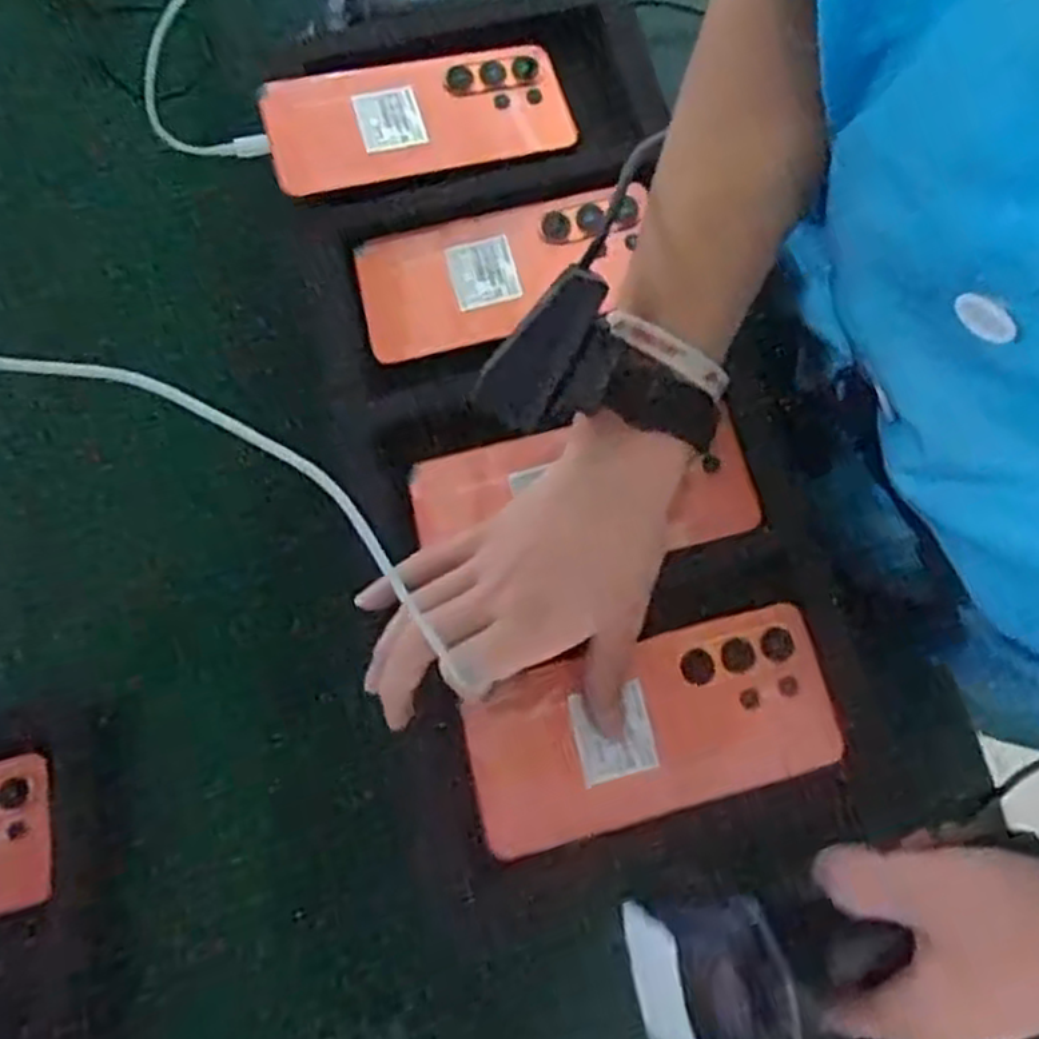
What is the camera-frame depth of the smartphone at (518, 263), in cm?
53.8
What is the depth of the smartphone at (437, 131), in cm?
55.4
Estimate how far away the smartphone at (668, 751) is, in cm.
44.6
